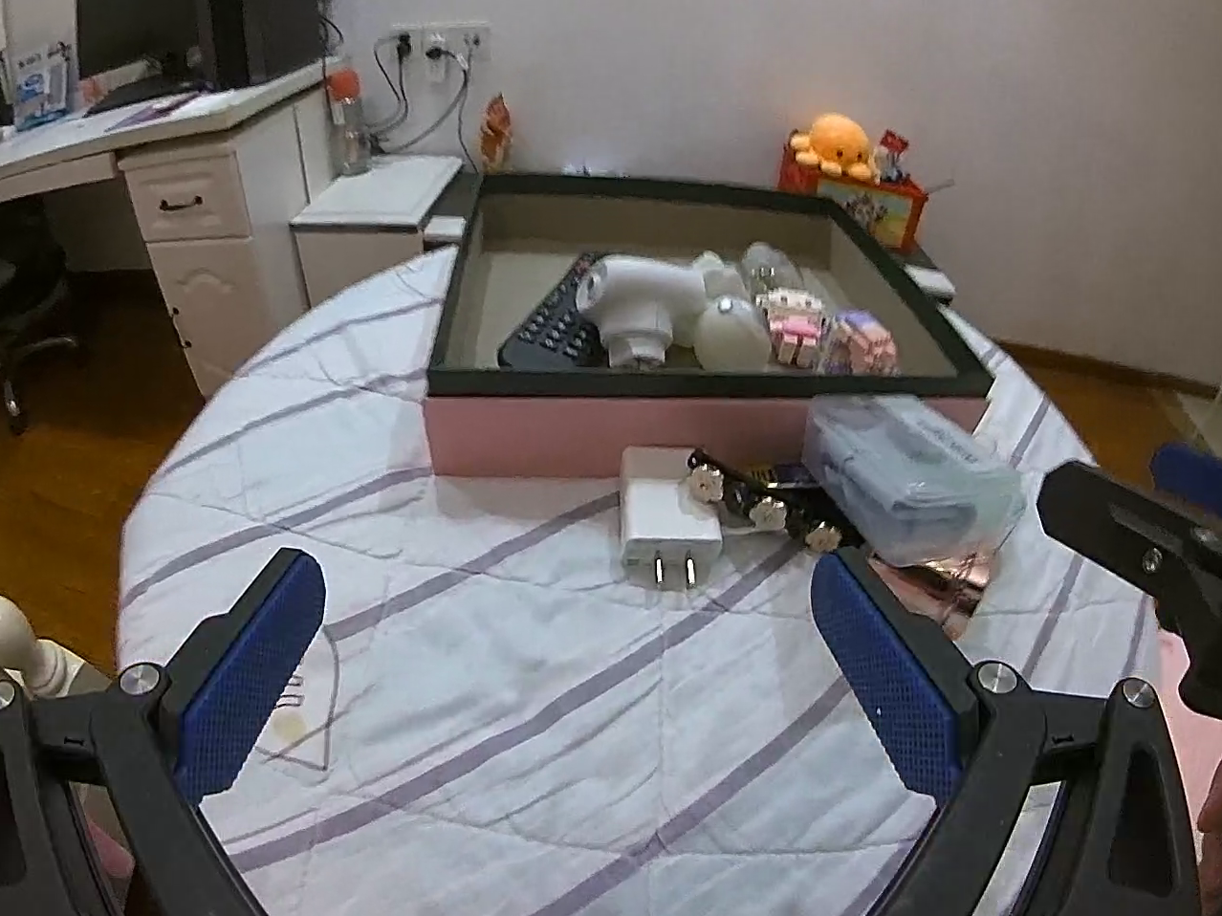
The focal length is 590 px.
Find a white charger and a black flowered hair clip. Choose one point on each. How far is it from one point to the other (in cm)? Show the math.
White charger: pixel (665, 519), depth ≈ 22.8 cm
Black flowered hair clip: pixel (754, 500), depth ≈ 23.6 cm
Offset across the image ≈ 4.0 cm
Depth offset = 23.6 - 22.8 = 0.8 cm
Distance = √(offset across the image² + depth offset²) = √(4.0² + 0.8²) = 4.1 cm
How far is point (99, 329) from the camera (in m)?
1.542
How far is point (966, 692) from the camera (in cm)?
5.9
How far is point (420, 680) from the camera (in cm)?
18.6
